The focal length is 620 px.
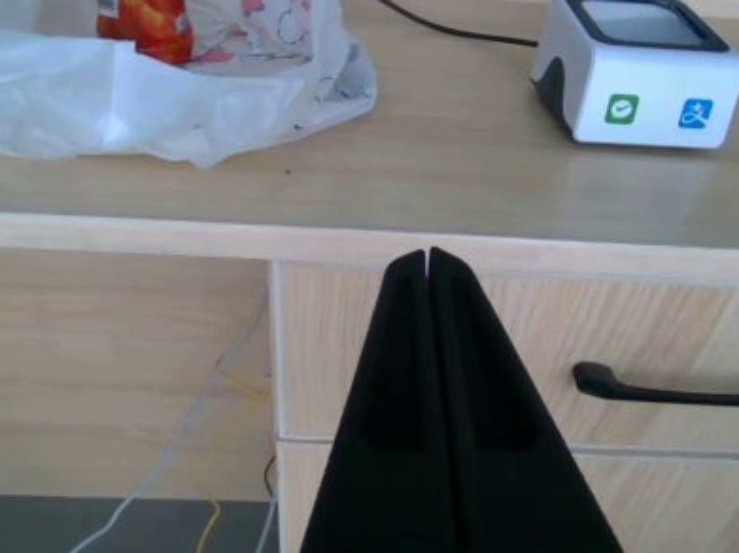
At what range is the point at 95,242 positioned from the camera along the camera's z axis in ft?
0.964

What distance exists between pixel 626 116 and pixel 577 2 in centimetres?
10.4

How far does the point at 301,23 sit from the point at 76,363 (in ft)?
2.337

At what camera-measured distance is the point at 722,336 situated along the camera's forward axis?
1.102 ft

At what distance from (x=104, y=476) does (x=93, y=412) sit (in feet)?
0.591

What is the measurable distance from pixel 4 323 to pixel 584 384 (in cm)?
86.3

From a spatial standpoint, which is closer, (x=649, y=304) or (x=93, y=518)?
(x=649, y=304)

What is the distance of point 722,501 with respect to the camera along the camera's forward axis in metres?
0.423

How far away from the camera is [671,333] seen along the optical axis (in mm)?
333

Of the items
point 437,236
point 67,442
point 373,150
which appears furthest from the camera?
point 67,442

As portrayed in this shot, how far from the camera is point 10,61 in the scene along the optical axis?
24.0cm

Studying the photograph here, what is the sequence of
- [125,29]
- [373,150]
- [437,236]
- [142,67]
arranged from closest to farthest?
[142,67] → [437,236] → [373,150] → [125,29]

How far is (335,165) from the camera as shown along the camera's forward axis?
0.324m

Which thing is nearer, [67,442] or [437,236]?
[437,236]

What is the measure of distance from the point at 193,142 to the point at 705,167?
27.9 cm

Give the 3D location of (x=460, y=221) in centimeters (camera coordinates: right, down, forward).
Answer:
(4.2, -2.5, 29.5)

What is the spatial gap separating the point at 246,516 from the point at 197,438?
0.181 m

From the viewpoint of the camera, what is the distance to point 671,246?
0.296 meters

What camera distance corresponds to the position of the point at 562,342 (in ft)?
1.106

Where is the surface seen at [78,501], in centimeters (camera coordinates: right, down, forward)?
(-54.1, 41.7, 112.5)

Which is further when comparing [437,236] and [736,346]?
[736,346]

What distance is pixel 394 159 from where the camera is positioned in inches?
13.08

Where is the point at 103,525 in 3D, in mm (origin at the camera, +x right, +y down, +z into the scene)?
(-484, 452, 1098)
